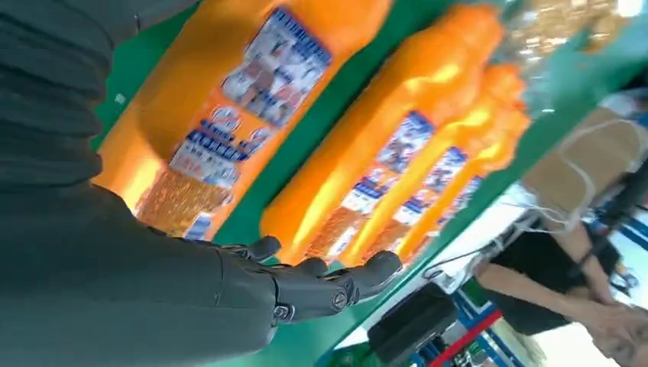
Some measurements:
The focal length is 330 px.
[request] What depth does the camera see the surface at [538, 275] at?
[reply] Around 108.2 cm
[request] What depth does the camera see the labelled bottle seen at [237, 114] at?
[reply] Around 17.5 cm
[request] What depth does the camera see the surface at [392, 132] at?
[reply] Around 26.3 cm
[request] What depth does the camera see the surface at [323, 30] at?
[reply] Around 16.9 cm
